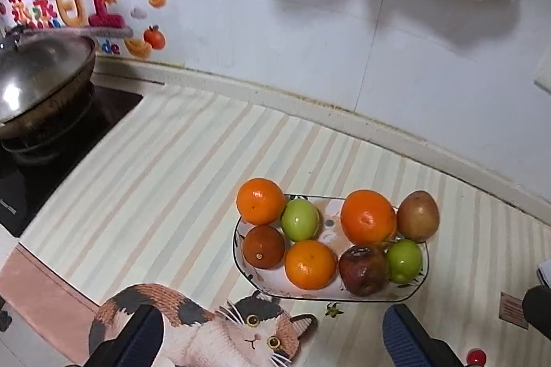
Query: The big orange at (x=261, y=202) width?
Result: 5.9 cm
Query: In three-dimensional space, how far apart are the fruit plate at (x=273, y=282) and the round orange fruit at (x=368, y=216)?
Result: 14.7 cm
Query: Give the depth of the fruit plate relative to the camera.
Result: 40.2 cm
